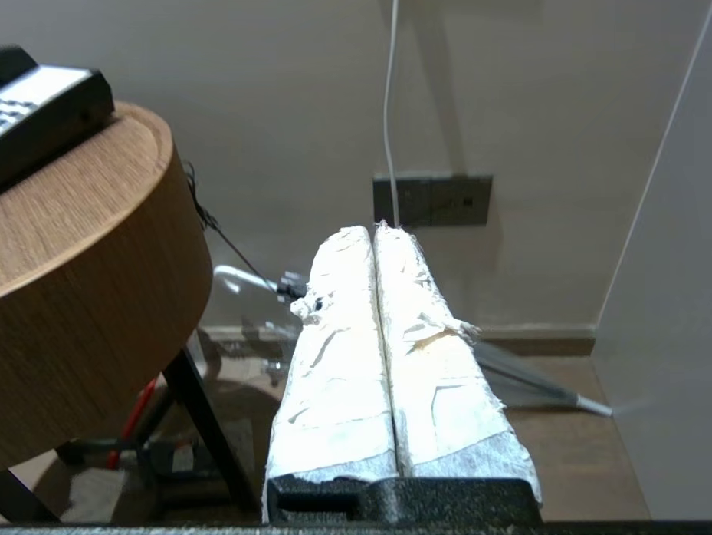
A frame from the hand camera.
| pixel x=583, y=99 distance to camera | 657 millimetres |
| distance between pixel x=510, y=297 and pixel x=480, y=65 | 436 millimetres |
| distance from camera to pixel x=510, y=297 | 913 millimetres |
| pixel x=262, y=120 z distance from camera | 688 millimetres |
